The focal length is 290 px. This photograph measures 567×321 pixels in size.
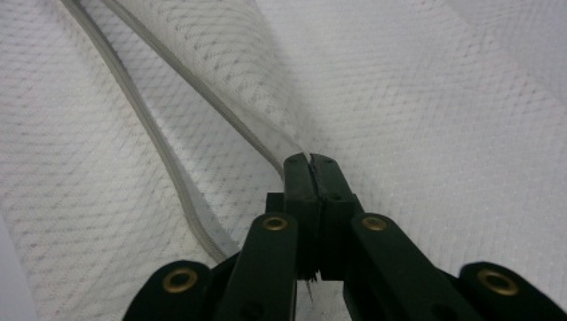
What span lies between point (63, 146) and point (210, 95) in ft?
0.266

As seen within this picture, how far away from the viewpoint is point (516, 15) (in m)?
0.219

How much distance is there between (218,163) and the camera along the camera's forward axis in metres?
0.161

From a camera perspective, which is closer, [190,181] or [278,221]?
[278,221]

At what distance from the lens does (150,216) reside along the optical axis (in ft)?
0.451

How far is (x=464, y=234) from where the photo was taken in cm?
16.1

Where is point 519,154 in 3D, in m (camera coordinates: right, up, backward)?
(0.147, 0.004, -0.180)

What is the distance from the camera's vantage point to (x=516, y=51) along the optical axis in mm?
208

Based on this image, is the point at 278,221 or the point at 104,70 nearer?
the point at 278,221

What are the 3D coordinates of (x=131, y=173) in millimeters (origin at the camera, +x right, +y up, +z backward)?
(-79, -7, -151)

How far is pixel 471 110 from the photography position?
190 millimetres

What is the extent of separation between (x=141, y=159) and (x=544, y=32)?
0.293 m

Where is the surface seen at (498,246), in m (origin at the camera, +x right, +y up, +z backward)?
(0.119, -0.048, -0.160)

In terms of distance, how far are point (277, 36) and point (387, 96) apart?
0.275 feet

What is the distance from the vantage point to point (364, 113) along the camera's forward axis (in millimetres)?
183

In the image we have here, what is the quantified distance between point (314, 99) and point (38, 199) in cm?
15.7

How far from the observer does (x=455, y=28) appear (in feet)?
0.691

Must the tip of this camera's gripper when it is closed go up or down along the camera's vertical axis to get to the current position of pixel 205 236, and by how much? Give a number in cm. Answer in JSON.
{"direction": "down", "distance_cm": 2.9}

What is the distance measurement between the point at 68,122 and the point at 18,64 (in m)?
0.048

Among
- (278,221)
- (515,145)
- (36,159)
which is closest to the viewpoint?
(278,221)

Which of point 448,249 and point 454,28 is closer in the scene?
point 448,249

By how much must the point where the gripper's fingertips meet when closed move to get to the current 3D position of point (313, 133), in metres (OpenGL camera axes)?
(0.009, 0.023, -0.062)

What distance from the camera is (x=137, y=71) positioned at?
0.176m

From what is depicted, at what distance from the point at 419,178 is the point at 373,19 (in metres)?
0.119

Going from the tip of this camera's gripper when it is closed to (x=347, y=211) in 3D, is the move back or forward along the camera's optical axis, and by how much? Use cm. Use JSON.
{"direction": "back", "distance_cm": 3.2}

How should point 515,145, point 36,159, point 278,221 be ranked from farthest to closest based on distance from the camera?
point 515,145, point 36,159, point 278,221

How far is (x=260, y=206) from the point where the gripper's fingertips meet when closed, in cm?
4.8
